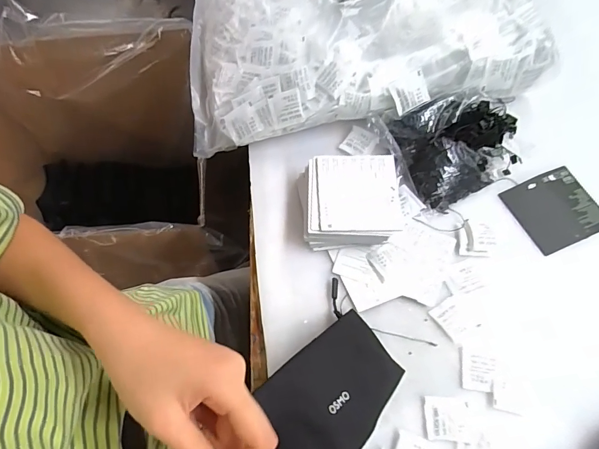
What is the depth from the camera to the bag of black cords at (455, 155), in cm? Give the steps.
Edge pixels: (402, 180), (517, 118)
Actual size across the view ≈ 16.2 cm
Size in the image = √((517 − 402)² + (180 − 118)²) = 131 px
Focal length ≈ 370 px
Distance from the camera = focal length × actual size / size in the image = 370 × 16.2 / 131 = 45.8 cm
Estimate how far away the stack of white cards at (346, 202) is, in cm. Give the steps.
Edge pixels: (302, 204), (401, 204)
Actual size across the view ≈ 11.7 cm
Size in the image = 401 − 302 = 99 px
Distance from the camera = focal length × actual size / size in the image = 370 × 11.7 / 99 = 43.7 cm
